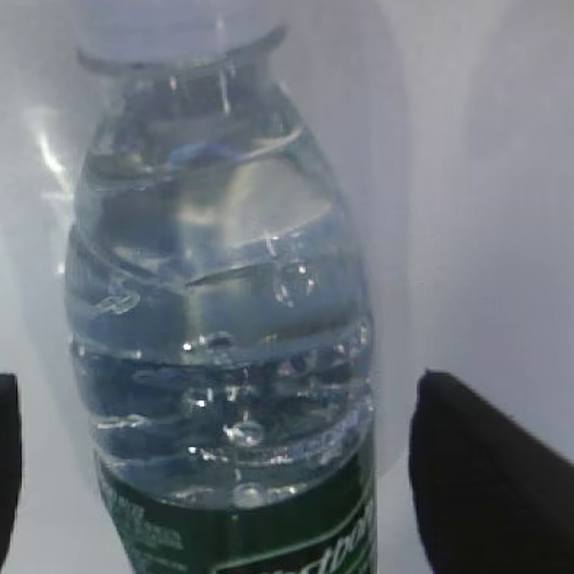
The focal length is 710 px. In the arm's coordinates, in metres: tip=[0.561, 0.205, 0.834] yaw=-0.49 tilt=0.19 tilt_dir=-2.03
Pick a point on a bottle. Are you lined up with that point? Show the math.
Bottle: pixel (222, 319)
Spot straight below the gripper: (220, 423)
Gap right in the picture ≈ 0.000 m
Gap up in the picture ≈ 0.015 m
Picture right, in the arm's axes = (cos(yaw), sin(yaw)) = (cos(-0.49), sin(-0.49)) = (0.882, -0.471)
Picture up, in the arm's axes = (-sin(yaw), cos(yaw)) = (0.471, 0.882)
Move = gap right · picture right + gap up · picture up = 0.000 · (0.882, -0.471) + 0.015 · (0.471, 0.882) = (0.007, 0.013) m
Goal = tip + move = (0.561, 0.205) + (0.007, 0.013) = (0.568, 0.218) m
Distance to move = √(0.007² + 0.013²) = 0.015 m
Lined up (within 0.02 m)? 0.015 < 0.02, so yes
